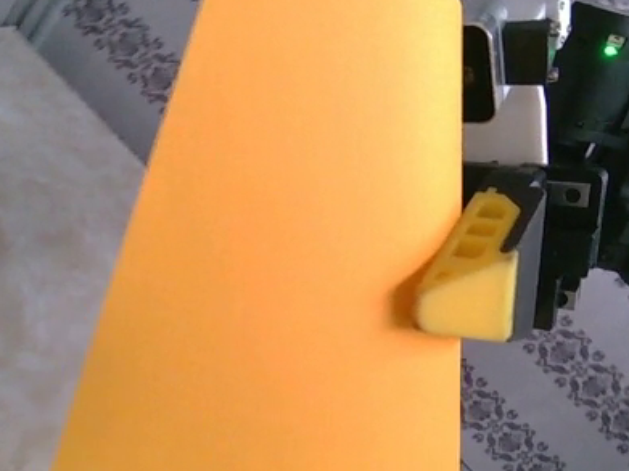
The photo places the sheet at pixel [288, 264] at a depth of 0.182 m.
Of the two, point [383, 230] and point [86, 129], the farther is point [86, 129].
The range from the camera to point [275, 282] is 0.181 m.
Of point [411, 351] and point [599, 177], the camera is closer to point [411, 351].
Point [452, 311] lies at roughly 0.210 m from the camera.
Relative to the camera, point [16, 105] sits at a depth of 0.684 m.
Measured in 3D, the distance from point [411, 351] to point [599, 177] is 0.108 m.
